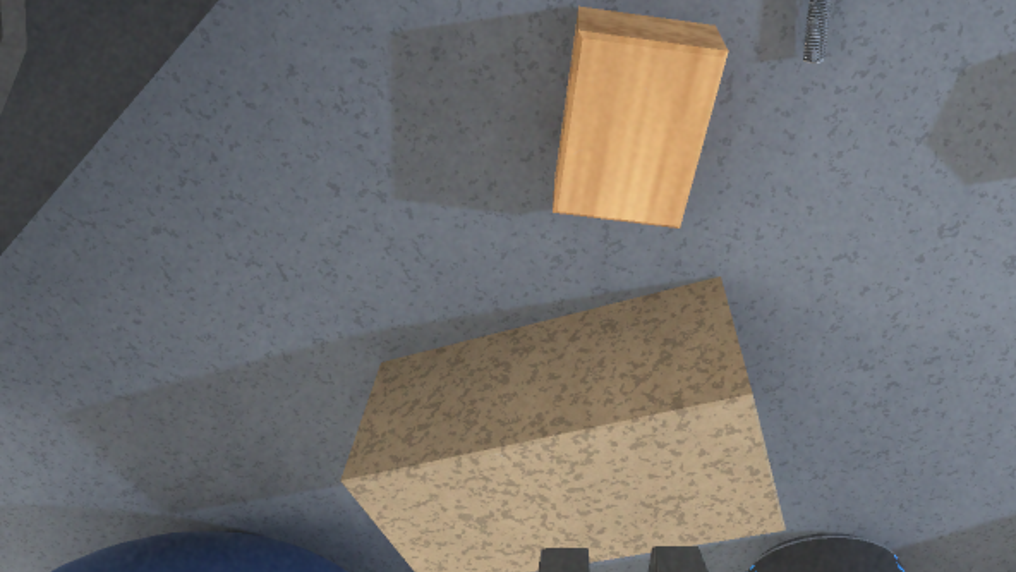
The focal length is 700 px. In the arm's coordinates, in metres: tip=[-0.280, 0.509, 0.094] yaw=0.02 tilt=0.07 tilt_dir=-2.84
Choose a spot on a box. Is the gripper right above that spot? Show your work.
Box: at (567, 440)
Going straight down, the gripper lands at: (604, 253)
Gap right in the image ~ -0.008 m
Gap up in the image ~ -0.025 m
Image right, in the arm's axes = (cos(yaw), sin(yaw)) = (cos(0.02), sin(0.02)) = (1.000, 0.020)
Image up, in the arm's axes = (-sin(yaw), cos(yaw)) = (-0.020, 1.000)
Move = gap right * image right + gap up * image up = -0.008 * (1.000, 0.020) + (-0.025) * (-0.020, 1.000) = (-0.007, -0.025) m
Goal = tip + move = (-0.280, 0.509) + (-0.007, -0.025) = (-0.287, 0.484) m
Length of the move = sqrt((-0.007)**2 + (-0.025)**2) = 0.026 m
Lined up (within 0.02 m)? 0.026 >= 0.02, so no
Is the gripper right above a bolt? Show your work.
Bolt: at (819, 2)
Going straight down, the gripper lands at: (604, 253)
Gap right in the image ~ 0.043 m
Gap up in the image ~ 0.070 m
Image right, in the arm's axes = (cos(yaw), sin(yaw)) = (cos(0.02), sin(0.02)) = (1.000, 0.020)
Image up, in the arm's axes = (-sin(yaw), cos(yaw)) = (-0.020, 1.000)
Move = gap right * image right + gap up * image up = 0.043 * (1.000, 0.020) + 0.070 * (-0.020, 1.000) = (0.042, 0.071) m
Goal = tip + move = (-0.280, 0.509) + (0.042, 0.071) = (-0.238, 0.580) m
Length of the move = sqrt(0.042**2 + 0.071**2) = 0.082 m
Lined up (within 0.02 m)? 0.082 >= 0.02, so no
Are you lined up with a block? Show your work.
Block: at (635, 115)
Going straight down, the gripper lands at: (604, 253)
Gap right in the image ~ 0.004 m
Gap up in the image ~ 0.050 m
Image right, in the arm's axes = (cos(yaw), sin(yaw)) = (cos(0.02), sin(0.02)) = (1.000, 0.020)
Image up, in the arm's axes = (-sin(yaw), cos(yaw)) = (-0.020, 1.000)
Move = gap right * image right + gap up * image up = 0.004 * (1.000, 0.020) + 0.050 * (-0.020, 1.000) = (0.003, 0.050) m
Goal = tip + move = (-0.280, 0.509) + (0.003, 0.050) = (-0.277, 0.559) m
Length of the move = sqrt(0.003**2 + 0.050**2) = 0.050 m
Lined up (within 0.02 m)? 0.050 >= 0.02, so no
